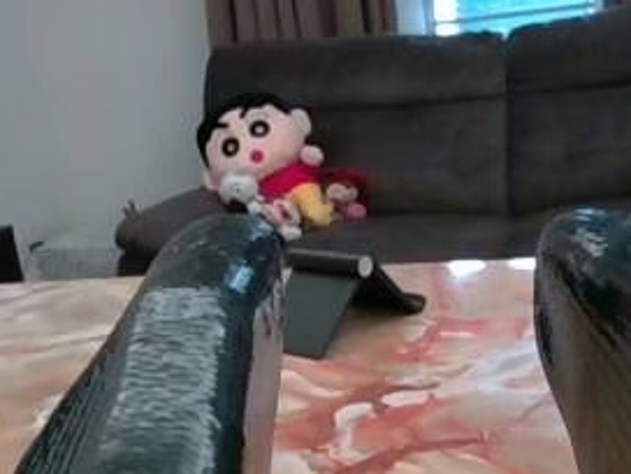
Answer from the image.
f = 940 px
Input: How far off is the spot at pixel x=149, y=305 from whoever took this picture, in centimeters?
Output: 7.1 centimeters.
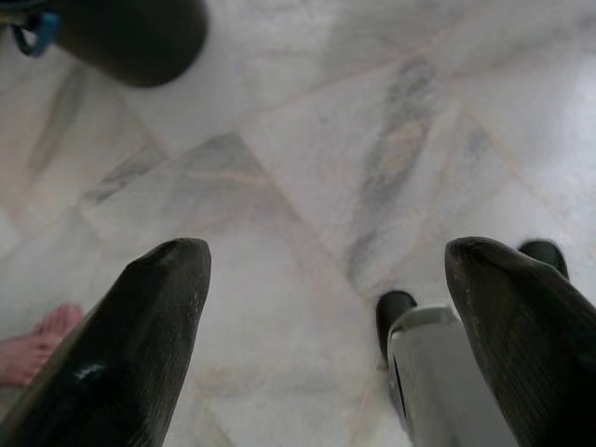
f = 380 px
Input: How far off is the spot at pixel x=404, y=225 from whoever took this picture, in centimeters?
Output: 61.4 centimeters.
